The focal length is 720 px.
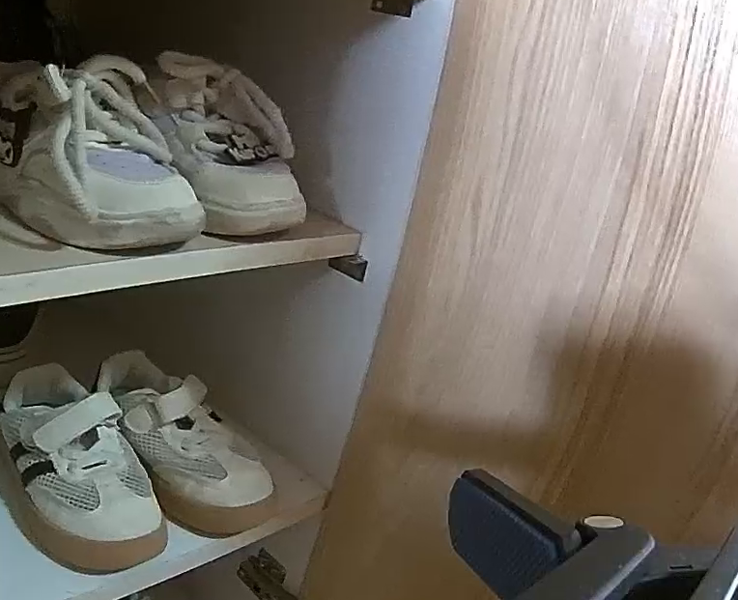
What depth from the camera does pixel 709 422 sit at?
1.099 feet

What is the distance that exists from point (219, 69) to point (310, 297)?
16.4 centimetres

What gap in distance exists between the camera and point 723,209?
316 mm

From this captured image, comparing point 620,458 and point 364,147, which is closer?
point 620,458

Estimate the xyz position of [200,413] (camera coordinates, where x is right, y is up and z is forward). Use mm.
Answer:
(-110, -75, 465)

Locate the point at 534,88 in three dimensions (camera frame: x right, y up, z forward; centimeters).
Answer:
(8.9, 10.8, 36.1)

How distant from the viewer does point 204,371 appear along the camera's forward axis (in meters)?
0.559

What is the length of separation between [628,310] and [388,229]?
15.4cm

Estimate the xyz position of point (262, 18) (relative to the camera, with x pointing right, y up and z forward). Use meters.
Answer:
(-0.068, 0.195, 0.472)

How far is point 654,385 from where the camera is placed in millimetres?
351

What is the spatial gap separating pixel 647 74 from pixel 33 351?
472 millimetres

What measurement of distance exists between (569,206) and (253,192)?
0.164 metres

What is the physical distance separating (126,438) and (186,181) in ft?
0.602

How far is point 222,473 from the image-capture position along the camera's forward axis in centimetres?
42.3

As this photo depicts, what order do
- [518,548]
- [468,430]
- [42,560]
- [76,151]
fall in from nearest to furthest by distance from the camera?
[518,548]
[76,151]
[42,560]
[468,430]

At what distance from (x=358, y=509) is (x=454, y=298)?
166 millimetres

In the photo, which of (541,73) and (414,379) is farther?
(414,379)

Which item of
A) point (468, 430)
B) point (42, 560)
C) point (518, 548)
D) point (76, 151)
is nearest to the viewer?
point (518, 548)

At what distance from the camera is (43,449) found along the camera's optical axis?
378 mm

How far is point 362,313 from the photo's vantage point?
457mm

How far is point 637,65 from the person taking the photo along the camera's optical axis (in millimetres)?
327

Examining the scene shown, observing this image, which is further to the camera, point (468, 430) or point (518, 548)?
point (468, 430)

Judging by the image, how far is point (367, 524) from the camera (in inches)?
18.73
